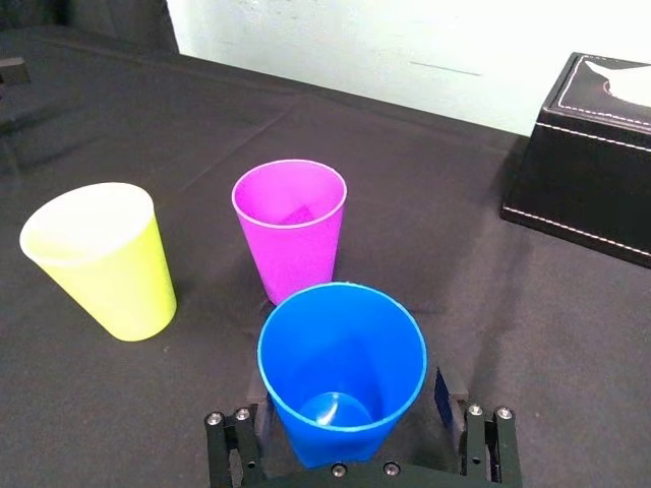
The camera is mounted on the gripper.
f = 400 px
Determine whether the point at (x=541, y=439) or the point at (x=515, y=305) is closer to the camera. point at (x=541, y=439)
I need to know if the point at (x=18, y=95) is closer than 100 cm to the camera. Answer yes or no. yes
What's the depth to the point at (x=481, y=395)? Use centimeters. Digits only. 22
How long would a straight line from the point at (x=18, y=95) to the point at (x=402, y=52) be? Use centimeters. Digits only. 58
Find the depth of the point at (x=402, y=52). Use centimeters. Digits only. 70
Range to the point at (x=520, y=70)? Use centimeters. Digits only. 62
